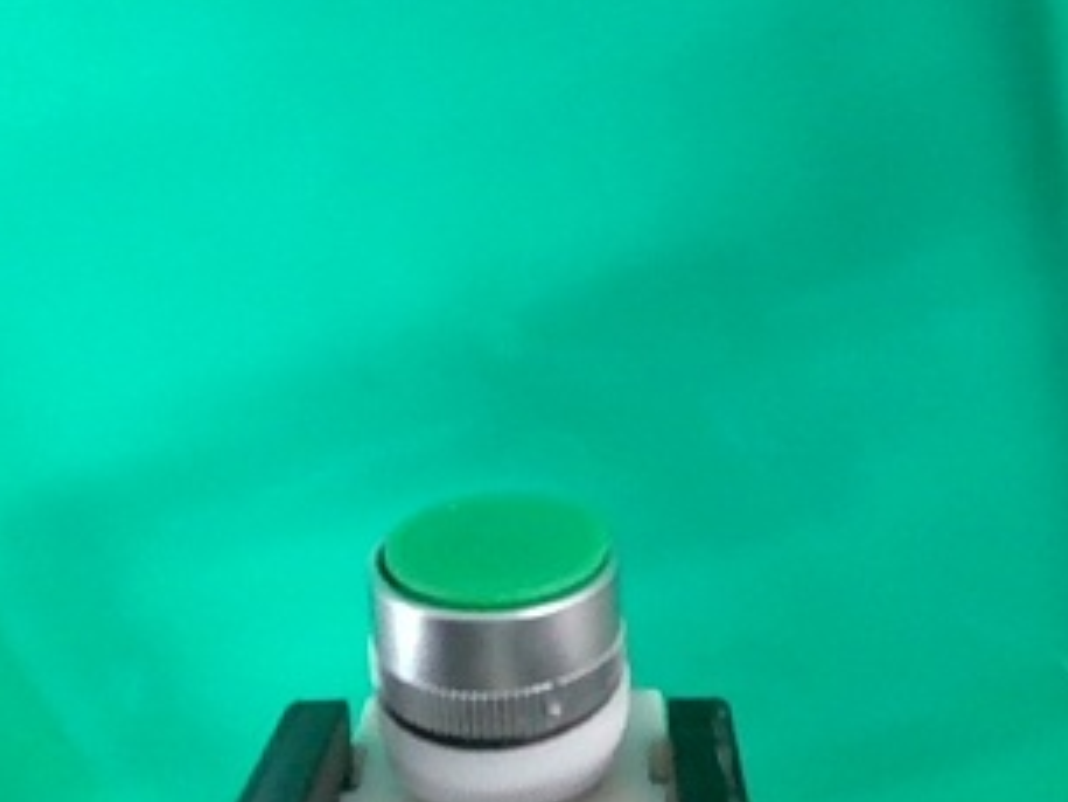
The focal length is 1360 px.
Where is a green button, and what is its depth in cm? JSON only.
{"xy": [488, 551], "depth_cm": 15.2}
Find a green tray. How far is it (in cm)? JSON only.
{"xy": [208, 19], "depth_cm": 21.2}
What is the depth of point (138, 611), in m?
0.26
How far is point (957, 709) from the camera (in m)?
0.30
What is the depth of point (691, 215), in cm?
23.8
